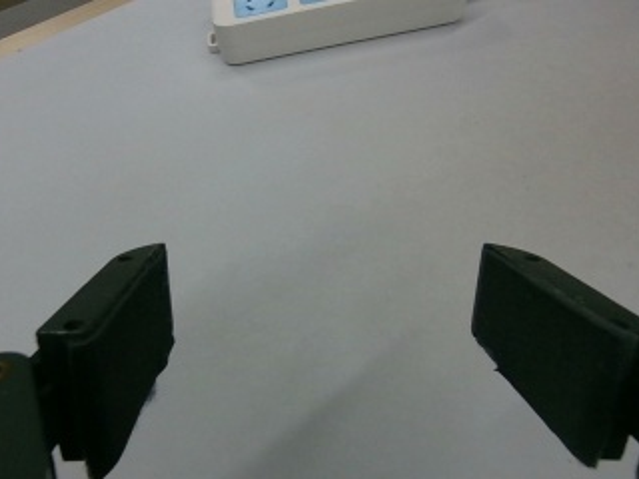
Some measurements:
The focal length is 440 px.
In this photo, of the spot at <136, 114> and the spot at <444, 338>, the one closer to the camera is the spot at <444, 338>.
When the spot at <468, 414> and the spot at <614, 18> are compared by camera distance, the farther is the spot at <614, 18>.
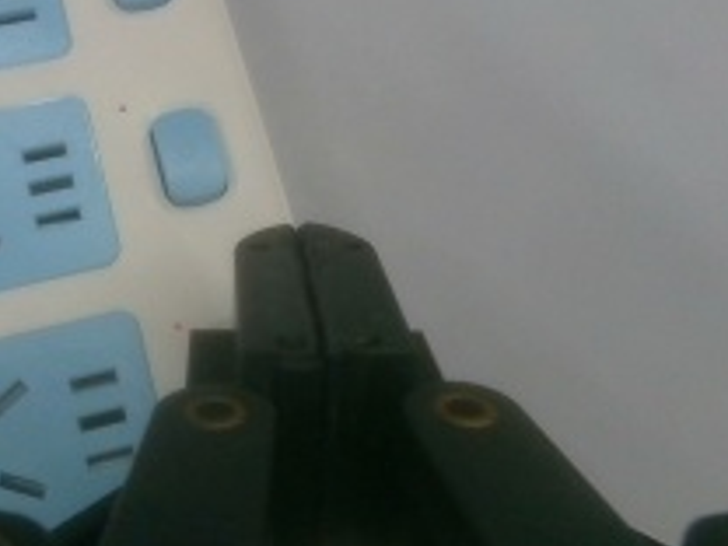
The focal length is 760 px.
In this photo, of the spot at <43, 152> and the spot at <390, 344>, the one closer to the camera is the spot at <390, 344>.
When the spot at <554, 372> and the spot at <330, 491> are compared by camera distance, the farther is the spot at <554, 372>.
